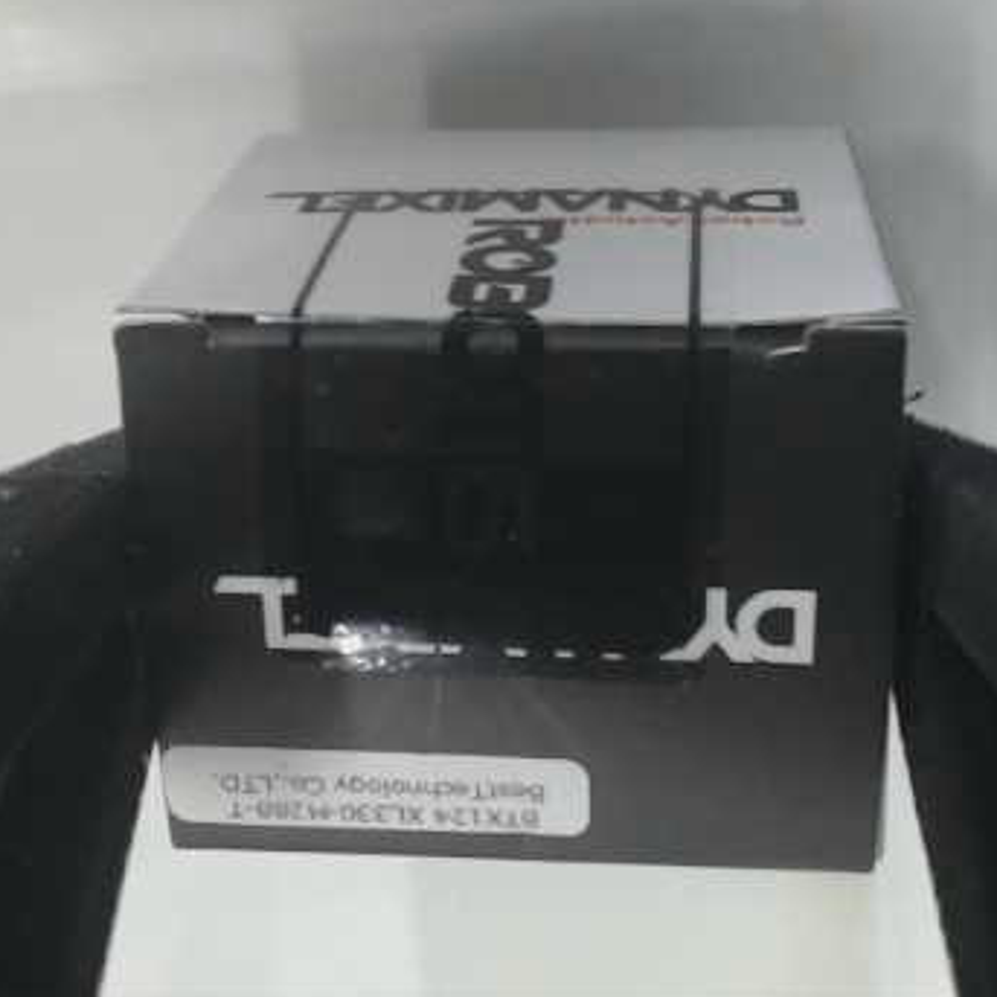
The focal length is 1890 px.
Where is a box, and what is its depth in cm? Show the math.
Location: (513, 422)
Edge pixels: (138, 499), (896, 499)
Apparent size = 896 - 138 = 758 px
True size ≈ 5.6 cm
Distance = focal length × true size / apparent size = 1890 × 5.6 / 758 = 14.0 cm
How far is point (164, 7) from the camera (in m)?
0.18
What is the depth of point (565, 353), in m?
0.13
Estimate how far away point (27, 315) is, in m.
0.20
